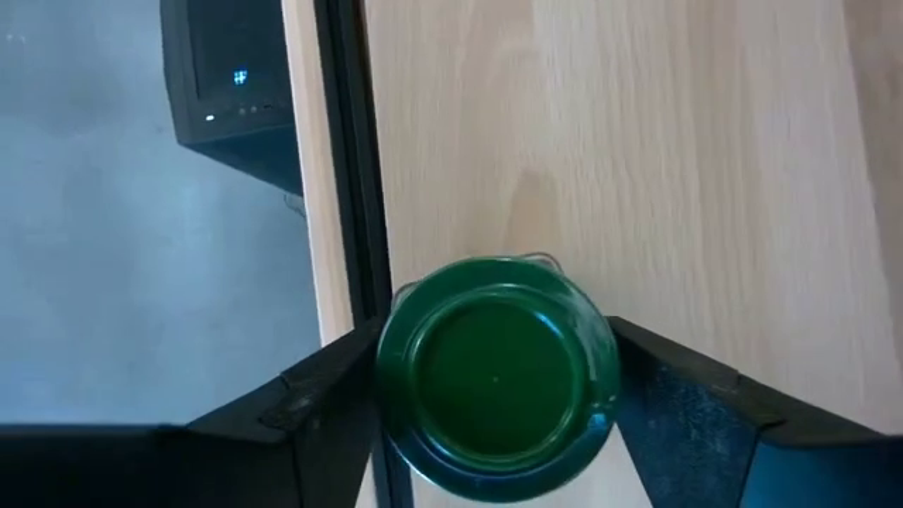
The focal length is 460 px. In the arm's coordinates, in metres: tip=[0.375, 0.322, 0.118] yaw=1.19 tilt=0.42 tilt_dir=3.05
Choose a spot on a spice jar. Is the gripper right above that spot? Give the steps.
Spice jar: pixel (497, 374)
Where the gripper would land: (497, 337)
Offset right in the picture ~ 0.002 m
Offset up in the picture ~ -0.001 m
Picture right, in the arm's axes = (cos(yaw), sin(yaw)) = (cos(1.19), sin(1.19)) = (0.372, 0.928)
Picture up, in the arm's axes = (-sin(yaw), cos(yaw)) = (-0.928, 0.372)
Move = offset right * picture right + offset up * picture up = 0.002 * (0.372, 0.928) + (-0.001) * (-0.928, 0.372) = (0.002, 0.001) m
Target = tip + move = (0.375, 0.322) + (0.002, 0.001) = (0.377, 0.323) m
Distance to move = sqrt(0.002**2 + 0.001**2) = 0.002 m
Lined up (within 0.02 m)? 0.002 < 0.02, so yes
